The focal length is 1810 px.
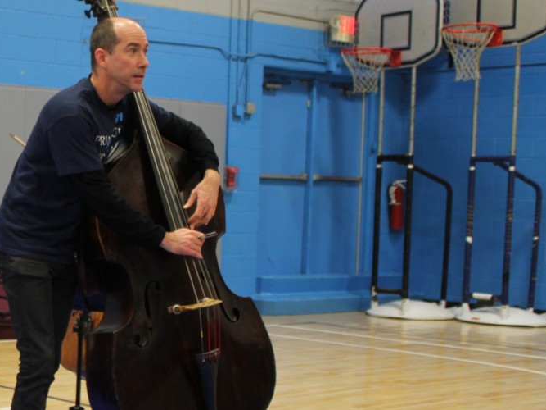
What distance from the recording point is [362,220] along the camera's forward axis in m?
15.2

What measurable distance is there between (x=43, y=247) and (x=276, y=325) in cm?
777

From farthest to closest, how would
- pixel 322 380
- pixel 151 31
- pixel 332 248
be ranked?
pixel 332 248 > pixel 151 31 > pixel 322 380

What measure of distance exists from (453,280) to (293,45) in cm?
244

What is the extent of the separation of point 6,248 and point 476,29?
8.77m

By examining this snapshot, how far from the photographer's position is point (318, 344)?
1085 centimetres

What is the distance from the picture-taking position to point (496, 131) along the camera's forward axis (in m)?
14.5

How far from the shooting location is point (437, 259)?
15180mm

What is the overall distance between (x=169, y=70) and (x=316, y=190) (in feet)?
7.83

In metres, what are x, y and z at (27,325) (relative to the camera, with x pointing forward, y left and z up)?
(4.62, 0.63, -0.31)

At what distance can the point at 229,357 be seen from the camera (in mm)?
5249

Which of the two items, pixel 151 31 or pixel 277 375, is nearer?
pixel 277 375

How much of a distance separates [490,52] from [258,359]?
9.49m

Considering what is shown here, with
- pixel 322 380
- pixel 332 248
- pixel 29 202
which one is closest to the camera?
pixel 29 202

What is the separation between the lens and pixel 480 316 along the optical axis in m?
13.4

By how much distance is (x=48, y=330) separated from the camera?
468 centimetres

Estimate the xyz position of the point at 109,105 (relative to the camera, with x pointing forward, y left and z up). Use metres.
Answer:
(4.97, 0.45, 0.27)

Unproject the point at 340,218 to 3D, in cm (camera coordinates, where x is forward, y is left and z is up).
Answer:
(1502, -56, -11)

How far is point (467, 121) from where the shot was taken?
14.8 m

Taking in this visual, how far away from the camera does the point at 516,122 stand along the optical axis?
13.2m

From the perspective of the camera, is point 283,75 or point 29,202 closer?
point 29,202

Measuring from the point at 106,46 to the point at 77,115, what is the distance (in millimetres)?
241

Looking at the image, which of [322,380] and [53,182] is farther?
[322,380]
